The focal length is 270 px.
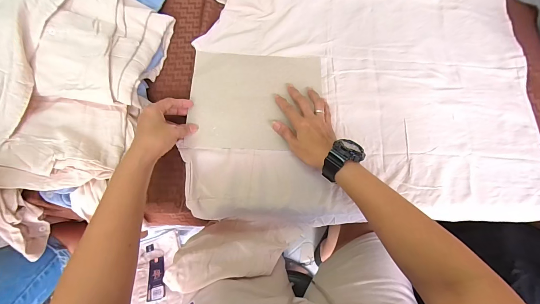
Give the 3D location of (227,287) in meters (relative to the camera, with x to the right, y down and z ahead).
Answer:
(-0.071, 0.225, 0.453)

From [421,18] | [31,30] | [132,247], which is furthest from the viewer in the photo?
[421,18]

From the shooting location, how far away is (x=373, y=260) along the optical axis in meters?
0.52

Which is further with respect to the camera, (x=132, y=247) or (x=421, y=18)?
(x=421, y=18)

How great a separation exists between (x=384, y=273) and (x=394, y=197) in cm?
21.9

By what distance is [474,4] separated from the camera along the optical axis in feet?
1.91

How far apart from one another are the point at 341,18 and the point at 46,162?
0.61 meters

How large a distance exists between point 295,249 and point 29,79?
2.966 feet

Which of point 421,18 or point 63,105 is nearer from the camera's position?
point 63,105

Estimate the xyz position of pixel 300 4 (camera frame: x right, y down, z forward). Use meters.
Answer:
(0.067, -0.319, 0.592)

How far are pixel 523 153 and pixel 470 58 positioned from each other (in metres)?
0.21

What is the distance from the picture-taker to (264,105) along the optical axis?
1.702ft

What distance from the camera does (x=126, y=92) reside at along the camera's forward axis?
465mm

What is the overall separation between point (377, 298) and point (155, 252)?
26.54 inches

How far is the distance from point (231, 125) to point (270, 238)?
231mm

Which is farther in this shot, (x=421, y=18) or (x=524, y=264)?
(x=421, y=18)

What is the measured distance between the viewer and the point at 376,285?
49.4 cm

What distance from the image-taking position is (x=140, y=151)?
1.248 ft

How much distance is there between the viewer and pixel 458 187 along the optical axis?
0.47 metres

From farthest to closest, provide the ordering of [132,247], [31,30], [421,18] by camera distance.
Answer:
[421,18], [31,30], [132,247]

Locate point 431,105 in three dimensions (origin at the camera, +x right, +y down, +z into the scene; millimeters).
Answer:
(309, -90, 524)

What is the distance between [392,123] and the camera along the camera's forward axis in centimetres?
51.5

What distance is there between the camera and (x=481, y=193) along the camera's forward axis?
18.43 inches
